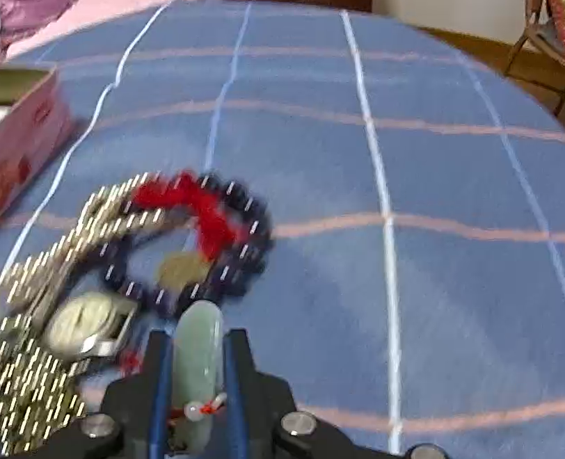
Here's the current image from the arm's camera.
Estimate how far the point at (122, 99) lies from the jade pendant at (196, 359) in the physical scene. ~22.7 centimeters
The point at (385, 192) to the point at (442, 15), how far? ~180.2 centimeters
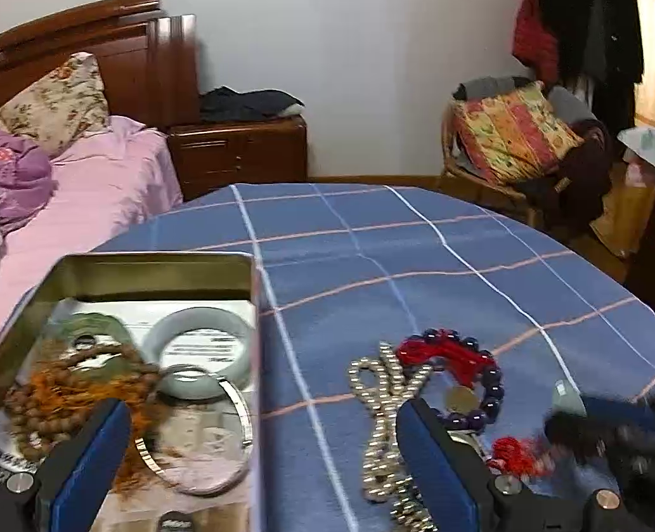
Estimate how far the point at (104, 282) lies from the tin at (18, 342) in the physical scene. ~8.7 centimeters
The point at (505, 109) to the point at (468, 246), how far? ~116.1 centimeters
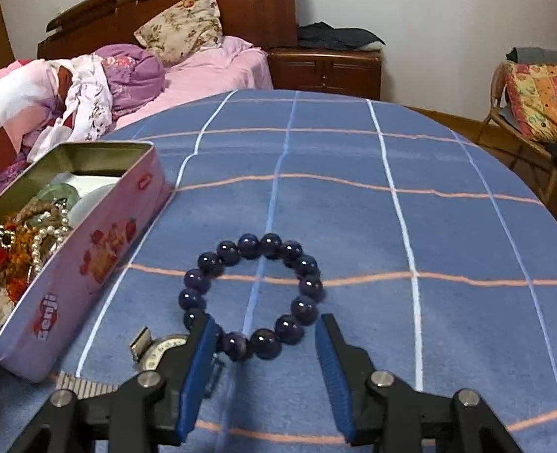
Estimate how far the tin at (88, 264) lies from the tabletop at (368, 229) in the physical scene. ~18.2 centimeters
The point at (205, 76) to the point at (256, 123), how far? ~92.1 centimeters
